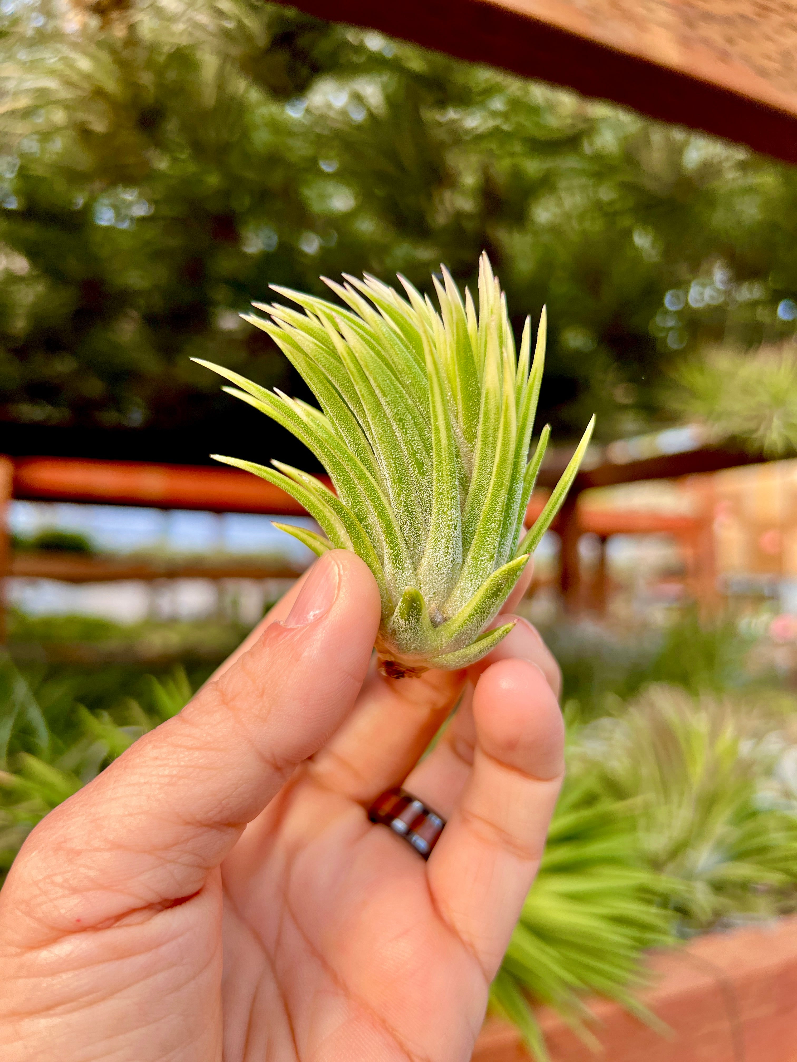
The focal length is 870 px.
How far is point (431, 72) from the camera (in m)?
0.80
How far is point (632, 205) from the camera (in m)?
0.97
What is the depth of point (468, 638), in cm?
40.0
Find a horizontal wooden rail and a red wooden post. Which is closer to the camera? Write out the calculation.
Horizontal wooden rail: at (149, 485), depth ≈ 185.8 cm
Red wooden post: at (570, 553), depth ≈ 225.6 cm
Comparison: 185.8 < 225.6
Answer: horizontal wooden rail
